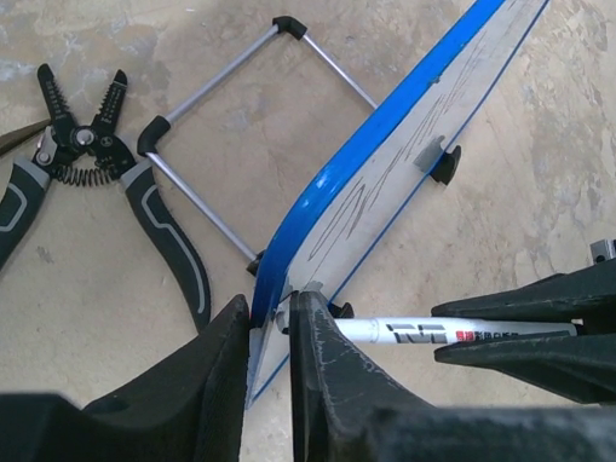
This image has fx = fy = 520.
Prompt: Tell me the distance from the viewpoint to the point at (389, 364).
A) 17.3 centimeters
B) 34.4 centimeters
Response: B)

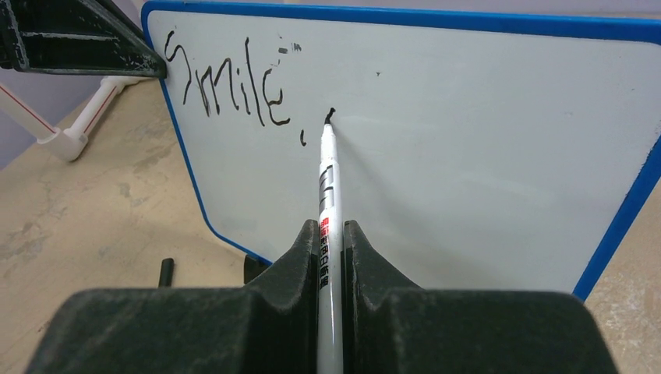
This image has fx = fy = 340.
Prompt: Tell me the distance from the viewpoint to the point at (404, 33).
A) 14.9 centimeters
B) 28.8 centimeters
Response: A)

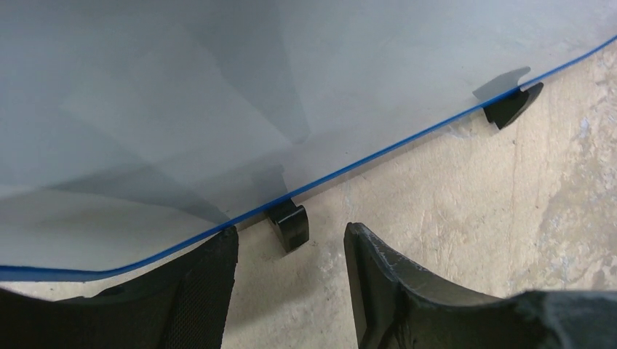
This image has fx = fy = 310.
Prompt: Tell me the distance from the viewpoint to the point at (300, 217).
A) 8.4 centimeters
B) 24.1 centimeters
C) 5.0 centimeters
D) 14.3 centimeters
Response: D)

